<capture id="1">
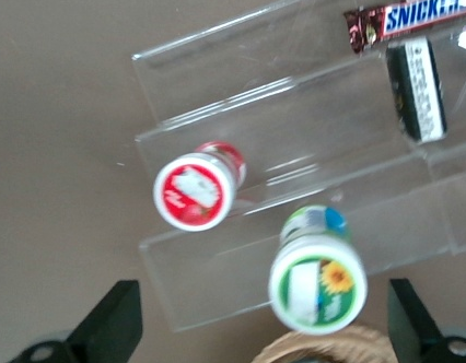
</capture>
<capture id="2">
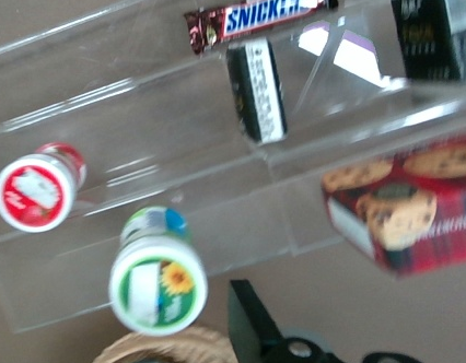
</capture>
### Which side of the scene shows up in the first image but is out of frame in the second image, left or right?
Left.

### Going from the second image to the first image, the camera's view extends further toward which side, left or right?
Left.

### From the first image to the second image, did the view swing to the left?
No.

